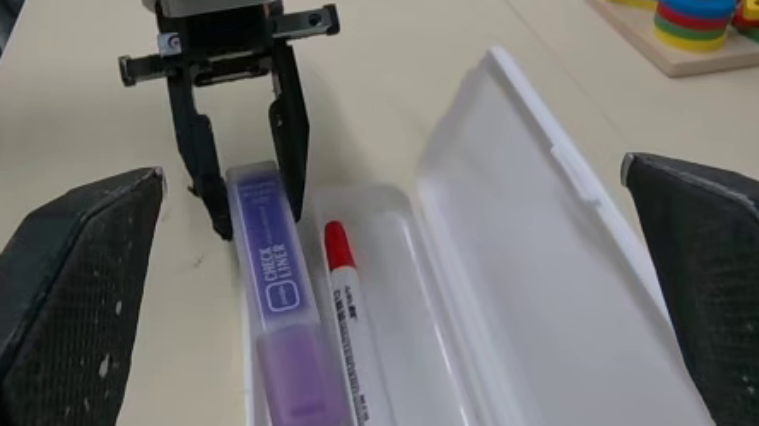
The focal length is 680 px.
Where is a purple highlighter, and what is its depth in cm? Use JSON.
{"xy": [303, 389], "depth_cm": 26.2}
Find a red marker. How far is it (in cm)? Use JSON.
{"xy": [361, 355], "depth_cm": 29.1}
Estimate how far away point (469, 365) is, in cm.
30.1
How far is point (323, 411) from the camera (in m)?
0.258
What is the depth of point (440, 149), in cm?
34.8
